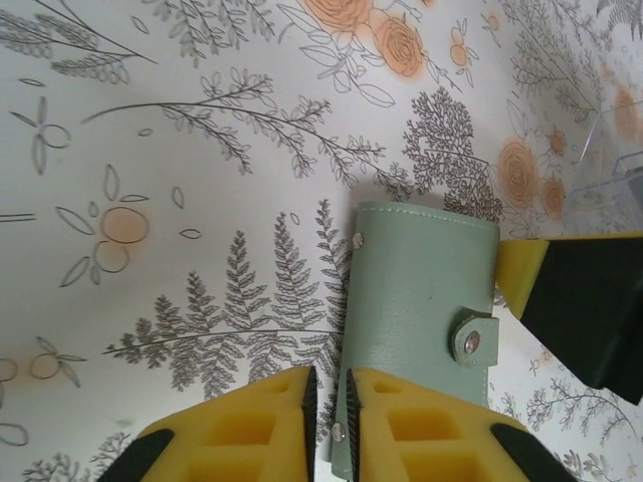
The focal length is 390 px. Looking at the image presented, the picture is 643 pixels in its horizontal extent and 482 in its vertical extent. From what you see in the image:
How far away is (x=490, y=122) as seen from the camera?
0.716 ft

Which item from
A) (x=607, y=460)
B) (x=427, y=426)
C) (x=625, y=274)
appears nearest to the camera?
(x=427, y=426)

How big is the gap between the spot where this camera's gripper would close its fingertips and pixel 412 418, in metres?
0.028

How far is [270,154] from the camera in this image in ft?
0.472

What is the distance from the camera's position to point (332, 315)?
15.6 centimetres

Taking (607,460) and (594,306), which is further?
(607,460)

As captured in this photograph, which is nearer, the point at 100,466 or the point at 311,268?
the point at 100,466

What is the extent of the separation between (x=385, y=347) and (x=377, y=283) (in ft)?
0.080

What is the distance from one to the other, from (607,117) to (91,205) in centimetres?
35.1

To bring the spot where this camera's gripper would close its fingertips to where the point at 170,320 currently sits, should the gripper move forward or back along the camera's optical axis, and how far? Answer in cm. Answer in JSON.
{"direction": "forward", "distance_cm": 2.9}

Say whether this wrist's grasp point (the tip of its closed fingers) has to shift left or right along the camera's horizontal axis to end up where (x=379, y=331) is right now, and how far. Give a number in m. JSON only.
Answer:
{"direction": "right", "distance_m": 0.019}

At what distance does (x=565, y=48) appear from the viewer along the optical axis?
26.9 cm

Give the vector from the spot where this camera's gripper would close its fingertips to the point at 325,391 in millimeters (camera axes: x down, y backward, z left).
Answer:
(24, -59, 2)

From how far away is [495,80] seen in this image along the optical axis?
22.3 cm

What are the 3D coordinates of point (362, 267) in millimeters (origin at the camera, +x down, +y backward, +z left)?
(10, -151, -14)

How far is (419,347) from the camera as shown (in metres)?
0.152

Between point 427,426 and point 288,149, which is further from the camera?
point 288,149

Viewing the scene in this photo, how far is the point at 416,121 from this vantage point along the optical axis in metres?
0.186

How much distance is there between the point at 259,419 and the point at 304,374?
1.6 cm

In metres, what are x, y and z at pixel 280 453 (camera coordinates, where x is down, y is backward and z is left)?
(0.031, -0.057, 0.006)

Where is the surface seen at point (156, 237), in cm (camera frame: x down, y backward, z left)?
(-0.1, -12.2, 5.3)

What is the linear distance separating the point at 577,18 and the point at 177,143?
0.305 metres

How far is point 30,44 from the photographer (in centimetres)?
10.6

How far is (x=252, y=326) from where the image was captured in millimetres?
137

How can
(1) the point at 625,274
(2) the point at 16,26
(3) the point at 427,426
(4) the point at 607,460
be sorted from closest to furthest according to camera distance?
(3) the point at 427,426
(2) the point at 16,26
(1) the point at 625,274
(4) the point at 607,460

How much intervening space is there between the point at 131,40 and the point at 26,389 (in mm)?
104

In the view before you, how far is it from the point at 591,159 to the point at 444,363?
22.0 cm
